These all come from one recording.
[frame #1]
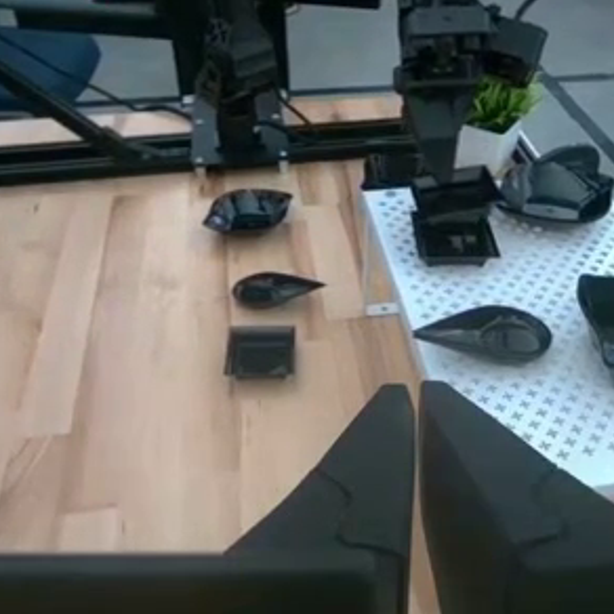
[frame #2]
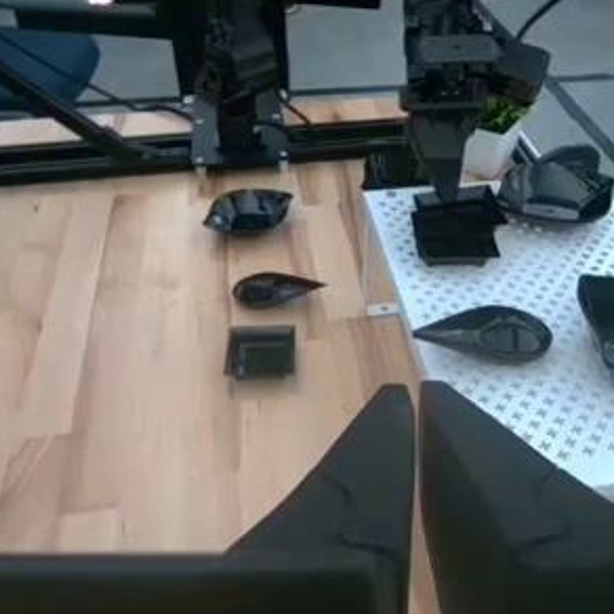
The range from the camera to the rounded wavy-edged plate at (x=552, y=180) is 0.57 meters.
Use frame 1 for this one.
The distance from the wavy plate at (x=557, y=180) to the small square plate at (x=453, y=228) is 0.10 meters.
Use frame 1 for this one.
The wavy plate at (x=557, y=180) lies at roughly 0.56 meters from the camera.
